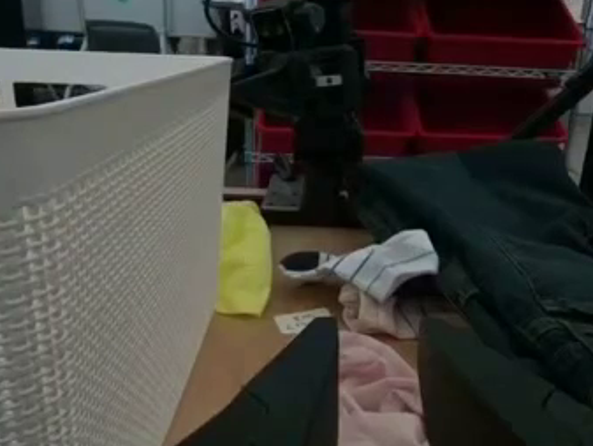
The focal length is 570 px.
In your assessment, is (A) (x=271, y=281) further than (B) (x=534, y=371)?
Yes

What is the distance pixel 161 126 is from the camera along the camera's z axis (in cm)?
25.5

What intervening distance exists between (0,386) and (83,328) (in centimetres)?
3.2

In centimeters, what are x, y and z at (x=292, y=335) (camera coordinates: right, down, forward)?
(-0.3, 10.2, 51.2)

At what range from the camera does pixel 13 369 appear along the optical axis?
0.615 ft

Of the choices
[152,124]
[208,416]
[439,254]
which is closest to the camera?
[152,124]

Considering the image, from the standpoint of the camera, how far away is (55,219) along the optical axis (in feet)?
0.578

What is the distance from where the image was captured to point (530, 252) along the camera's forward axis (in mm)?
490

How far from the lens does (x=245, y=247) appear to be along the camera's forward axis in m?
0.569

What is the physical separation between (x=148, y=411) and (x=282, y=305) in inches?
10.23

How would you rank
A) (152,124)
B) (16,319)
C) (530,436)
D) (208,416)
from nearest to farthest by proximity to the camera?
(530,436)
(16,319)
(152,124)
(208,416)

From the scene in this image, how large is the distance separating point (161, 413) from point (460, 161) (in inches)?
17.00

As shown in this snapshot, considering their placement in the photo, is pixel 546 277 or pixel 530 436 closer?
pixel 530 436

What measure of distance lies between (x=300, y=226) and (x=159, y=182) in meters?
0.501

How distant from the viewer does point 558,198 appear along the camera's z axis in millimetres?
601

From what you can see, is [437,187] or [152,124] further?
[437,187]

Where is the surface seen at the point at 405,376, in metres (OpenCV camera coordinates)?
(0.086, 0.121, 0.441)

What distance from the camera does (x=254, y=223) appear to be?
0.583m

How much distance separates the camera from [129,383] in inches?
10.93

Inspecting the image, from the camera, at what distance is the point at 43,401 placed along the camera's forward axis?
7.67 inches

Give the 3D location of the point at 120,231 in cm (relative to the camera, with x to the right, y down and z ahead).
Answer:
(-6.9, 0.4, 23.0)

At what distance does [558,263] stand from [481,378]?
1.479 ft

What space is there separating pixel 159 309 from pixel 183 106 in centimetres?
11.1
